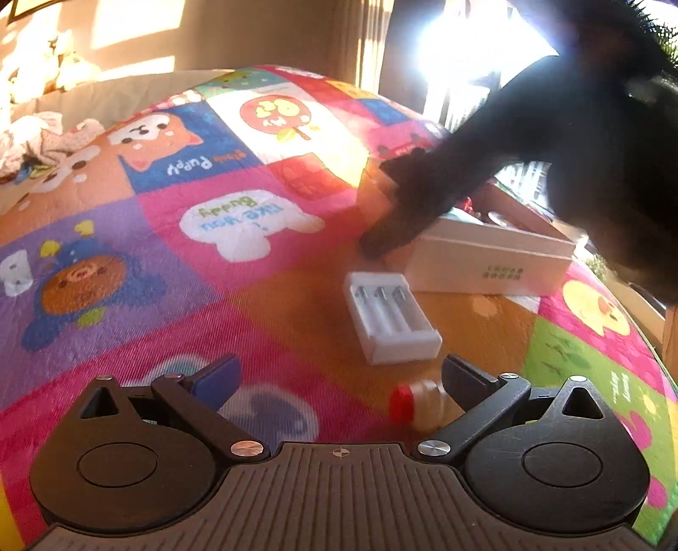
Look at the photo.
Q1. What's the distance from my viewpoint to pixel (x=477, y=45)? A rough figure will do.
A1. 2310 millimetres

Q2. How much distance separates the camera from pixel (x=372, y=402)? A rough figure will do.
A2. 169 millimetres

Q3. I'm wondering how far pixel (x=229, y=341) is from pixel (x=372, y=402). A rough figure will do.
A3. 95 millimetres

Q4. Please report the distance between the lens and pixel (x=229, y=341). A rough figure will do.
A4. 188 millimetres

